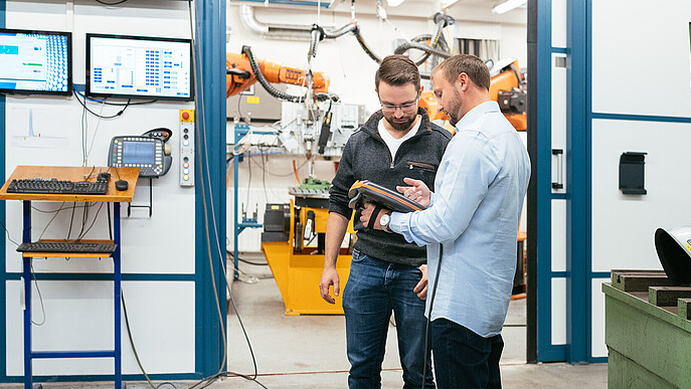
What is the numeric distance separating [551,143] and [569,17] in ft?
2.45

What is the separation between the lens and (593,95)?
4.11 meters

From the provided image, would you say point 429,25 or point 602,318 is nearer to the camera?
point 602,318

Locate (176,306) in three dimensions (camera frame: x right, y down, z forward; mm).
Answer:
(-887, 587, 3717)

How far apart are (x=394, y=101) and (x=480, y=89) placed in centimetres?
39

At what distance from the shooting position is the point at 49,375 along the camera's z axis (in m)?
3.64

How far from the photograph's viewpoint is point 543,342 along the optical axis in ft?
13.5

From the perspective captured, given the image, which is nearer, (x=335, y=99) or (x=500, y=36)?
(x=335, y=99)

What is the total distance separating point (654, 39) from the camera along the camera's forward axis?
4189 mm

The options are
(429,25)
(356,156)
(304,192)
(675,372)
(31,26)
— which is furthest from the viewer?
(429,25)

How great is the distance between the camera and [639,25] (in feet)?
13.6

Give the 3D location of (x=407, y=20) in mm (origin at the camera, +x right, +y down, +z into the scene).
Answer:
(862, -2402, 9723)

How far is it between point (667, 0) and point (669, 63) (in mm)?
378

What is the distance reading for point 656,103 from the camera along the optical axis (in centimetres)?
420

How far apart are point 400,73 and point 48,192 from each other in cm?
173

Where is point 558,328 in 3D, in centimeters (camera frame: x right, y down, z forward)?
(127, 80, 415)

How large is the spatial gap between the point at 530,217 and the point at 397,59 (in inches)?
80.6

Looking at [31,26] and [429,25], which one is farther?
[429,25]

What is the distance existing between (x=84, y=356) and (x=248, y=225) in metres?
3.76

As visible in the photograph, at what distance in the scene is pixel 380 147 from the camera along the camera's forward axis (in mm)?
2502

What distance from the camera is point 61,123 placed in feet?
12.0

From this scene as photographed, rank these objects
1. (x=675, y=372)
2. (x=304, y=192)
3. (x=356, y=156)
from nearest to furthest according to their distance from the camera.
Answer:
(x=675, y=372) → (x=356, y=156) → (x=304, y=192)

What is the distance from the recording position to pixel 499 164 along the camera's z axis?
1.93 m
